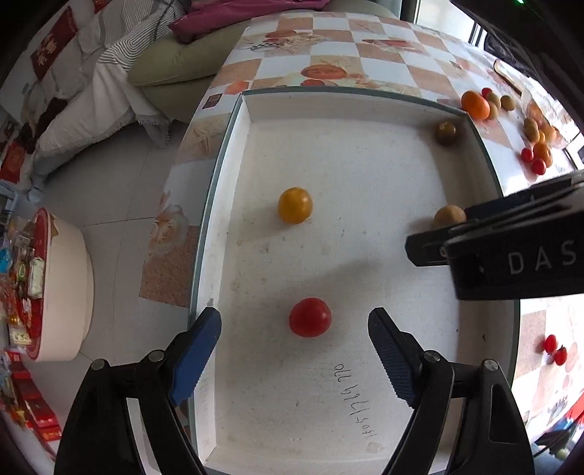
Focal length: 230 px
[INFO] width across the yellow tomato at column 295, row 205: 22 mm
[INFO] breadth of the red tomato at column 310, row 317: 23 mm
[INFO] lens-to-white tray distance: 155 mm
